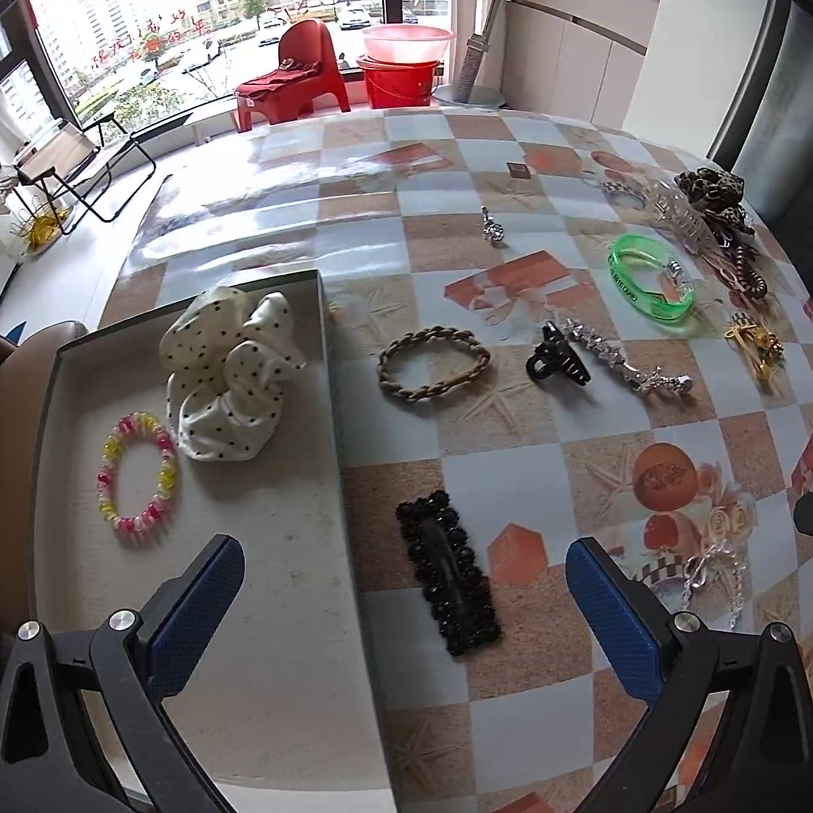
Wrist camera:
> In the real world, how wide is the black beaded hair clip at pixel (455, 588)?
2.7 centimetres
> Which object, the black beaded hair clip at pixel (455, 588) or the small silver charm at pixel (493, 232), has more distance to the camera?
the small silver charm
